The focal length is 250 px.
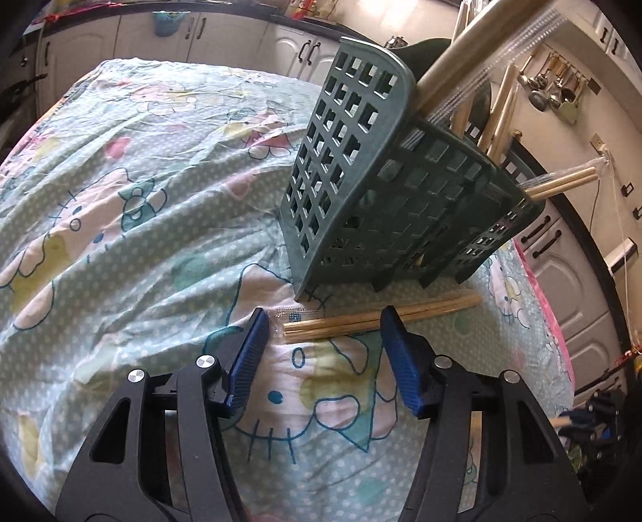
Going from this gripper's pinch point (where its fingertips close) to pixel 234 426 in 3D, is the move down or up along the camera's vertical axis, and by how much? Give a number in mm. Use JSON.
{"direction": "down", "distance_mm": 37}

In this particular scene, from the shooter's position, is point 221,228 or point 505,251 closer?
point 221,228

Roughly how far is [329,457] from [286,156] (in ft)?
0.724

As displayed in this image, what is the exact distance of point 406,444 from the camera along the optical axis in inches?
3.97

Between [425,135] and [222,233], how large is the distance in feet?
0.388

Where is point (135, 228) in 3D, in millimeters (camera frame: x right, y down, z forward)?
(-102, -15, 108)

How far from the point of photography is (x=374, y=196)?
0.089 m

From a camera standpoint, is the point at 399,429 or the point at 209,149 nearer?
the point at 399,429

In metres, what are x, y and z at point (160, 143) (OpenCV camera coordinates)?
(-0.134, -0.094, 0.160)

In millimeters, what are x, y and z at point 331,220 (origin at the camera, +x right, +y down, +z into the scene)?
(4, -14, 99)

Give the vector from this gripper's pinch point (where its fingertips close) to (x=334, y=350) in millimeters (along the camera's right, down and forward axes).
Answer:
(8, 14, -9)

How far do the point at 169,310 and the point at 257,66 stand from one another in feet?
4.991

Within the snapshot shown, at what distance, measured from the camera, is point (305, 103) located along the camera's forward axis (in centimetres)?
32.4

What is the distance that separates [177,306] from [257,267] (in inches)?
1.96

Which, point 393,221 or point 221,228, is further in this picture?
point 221,228

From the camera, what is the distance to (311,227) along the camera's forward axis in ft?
0.397

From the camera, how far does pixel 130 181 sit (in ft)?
0.415

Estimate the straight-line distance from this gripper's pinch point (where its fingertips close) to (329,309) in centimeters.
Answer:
1.0

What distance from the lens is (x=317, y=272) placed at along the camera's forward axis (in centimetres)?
12.8

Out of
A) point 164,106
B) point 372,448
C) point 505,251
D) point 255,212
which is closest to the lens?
point 372,448

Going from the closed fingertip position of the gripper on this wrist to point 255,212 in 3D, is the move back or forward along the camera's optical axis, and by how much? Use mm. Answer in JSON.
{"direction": "forward", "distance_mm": 28}

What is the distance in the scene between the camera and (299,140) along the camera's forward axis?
0.237 meters

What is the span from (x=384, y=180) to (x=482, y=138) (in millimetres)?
146

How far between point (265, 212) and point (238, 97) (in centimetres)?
21.6

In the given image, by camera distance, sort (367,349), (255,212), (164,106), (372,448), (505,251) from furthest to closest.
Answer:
(505,251), (164,106), (255,212), (367,349), (372,448)

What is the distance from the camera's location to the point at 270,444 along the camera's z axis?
0.268ft

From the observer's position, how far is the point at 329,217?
0.331ft
